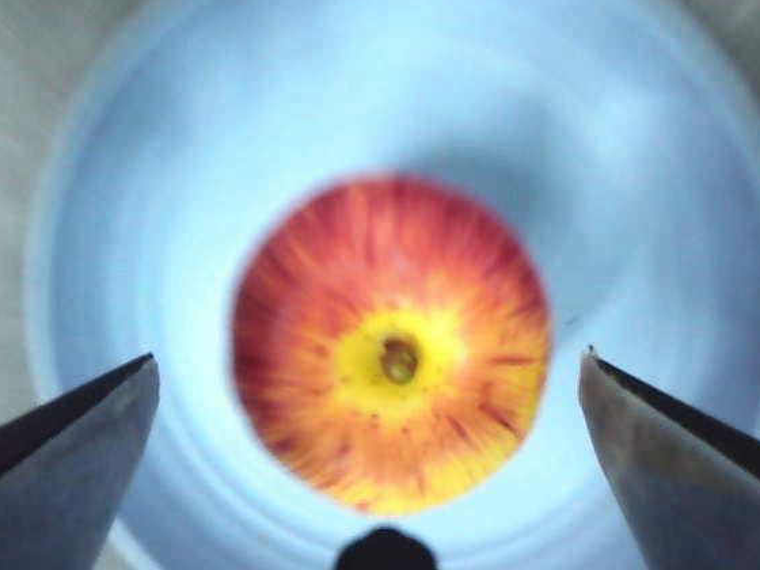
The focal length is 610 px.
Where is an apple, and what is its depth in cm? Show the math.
Position in the image: (392, 344)
Endpoints: (277, 458), (506, 228)
Size in the image = sqrt((506 - 277)^2 + (458 - 228)^2) = 325 px
True size: about 6.3 cm
Distance from the camera = focal length * true size / size in the image = 610 * 6.3 / 325 = 11.8 cm
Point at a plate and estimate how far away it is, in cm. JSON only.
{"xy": [178, 107], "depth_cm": 19.1}
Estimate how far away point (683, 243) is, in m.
0.176
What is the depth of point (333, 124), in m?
0.187
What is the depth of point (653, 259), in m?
0.178
